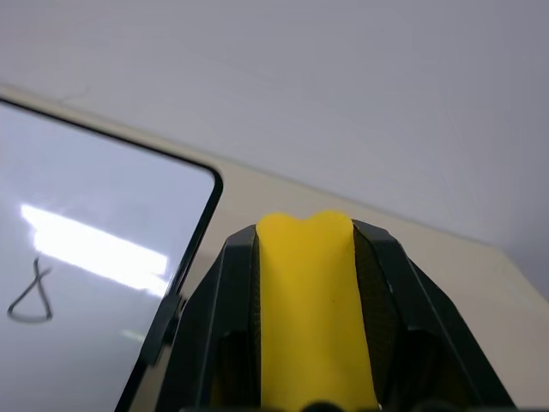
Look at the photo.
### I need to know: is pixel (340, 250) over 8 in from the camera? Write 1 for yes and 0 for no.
0

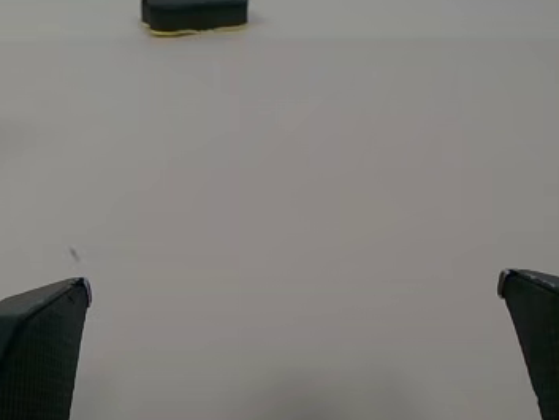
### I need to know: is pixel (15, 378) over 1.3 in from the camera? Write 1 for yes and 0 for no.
1

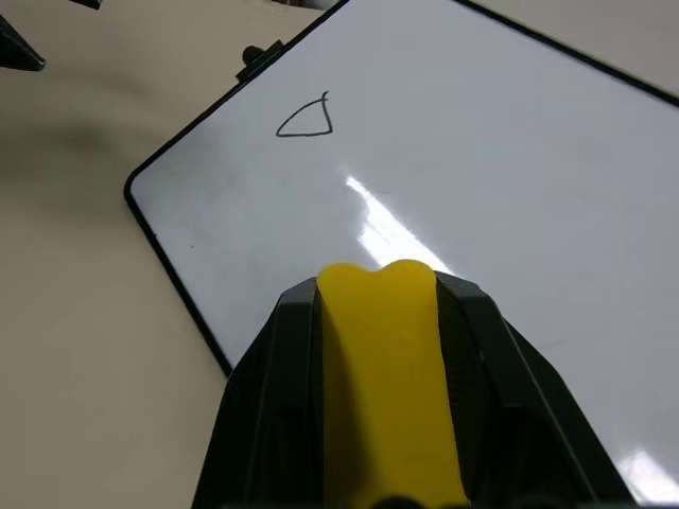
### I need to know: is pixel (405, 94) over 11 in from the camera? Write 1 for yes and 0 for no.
0

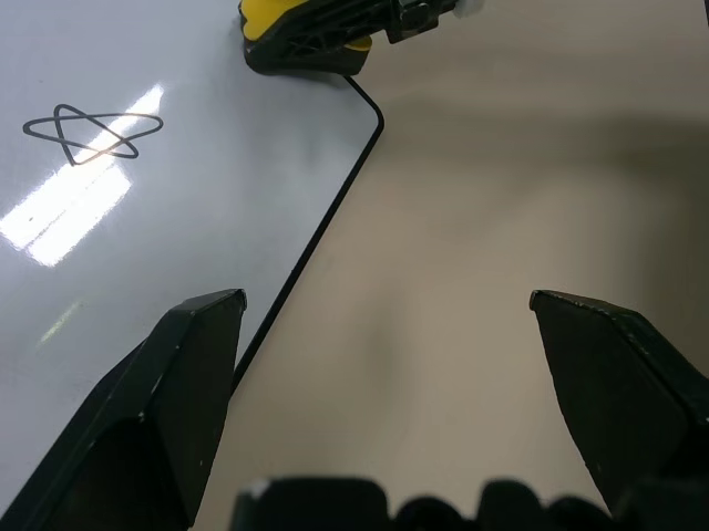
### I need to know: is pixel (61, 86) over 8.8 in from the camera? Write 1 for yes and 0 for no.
0

